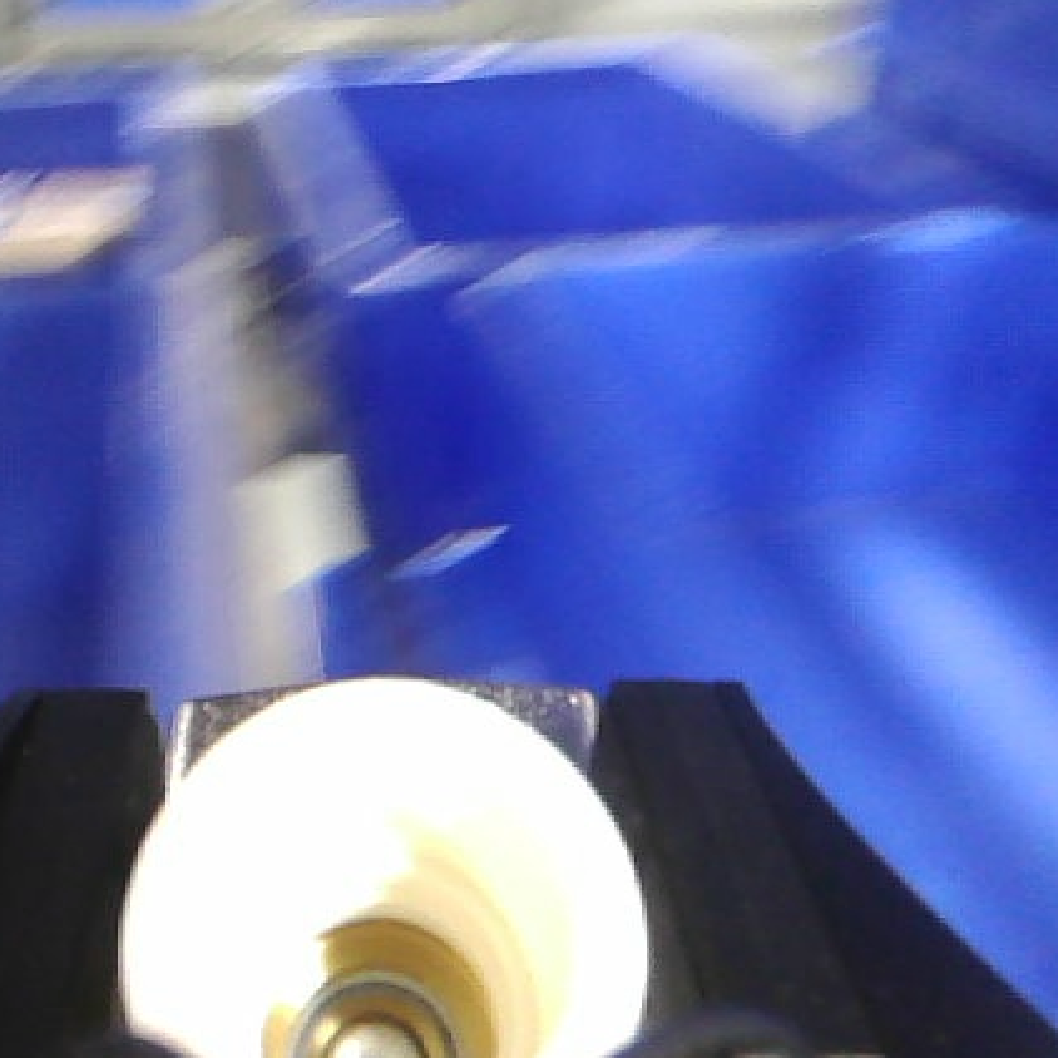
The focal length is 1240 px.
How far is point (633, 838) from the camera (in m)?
0.101
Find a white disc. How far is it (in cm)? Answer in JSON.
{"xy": [392, 803], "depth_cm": 11.4}
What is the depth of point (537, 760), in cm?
11.1
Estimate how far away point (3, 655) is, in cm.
55.5
